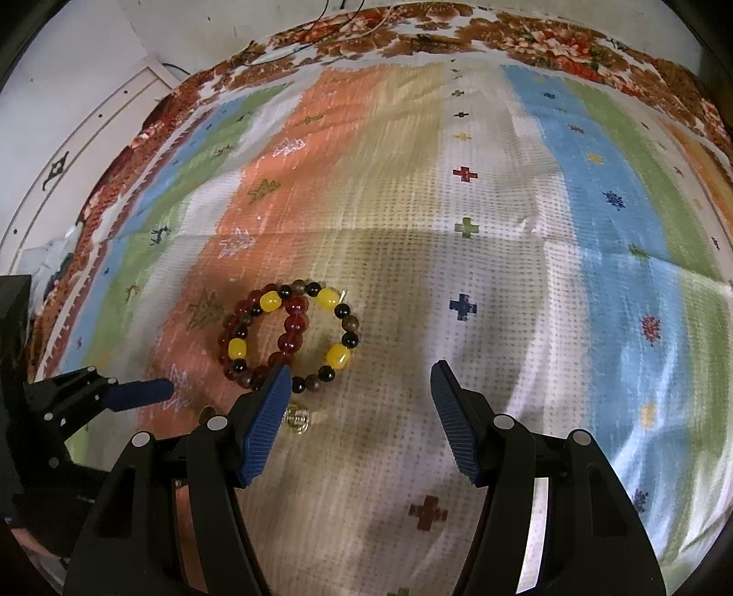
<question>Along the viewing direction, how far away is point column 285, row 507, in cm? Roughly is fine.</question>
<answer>12 centimeters</answer>
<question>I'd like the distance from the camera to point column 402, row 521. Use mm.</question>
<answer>111 millimeters</answer>
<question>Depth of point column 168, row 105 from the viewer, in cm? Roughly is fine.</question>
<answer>60 centimeters</answer>
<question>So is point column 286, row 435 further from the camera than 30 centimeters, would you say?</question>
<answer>no</answer>
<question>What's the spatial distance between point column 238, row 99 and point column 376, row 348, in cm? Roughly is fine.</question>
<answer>62 centimeters</answer>
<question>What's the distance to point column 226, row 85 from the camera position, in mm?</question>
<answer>547 millimeters</answer>
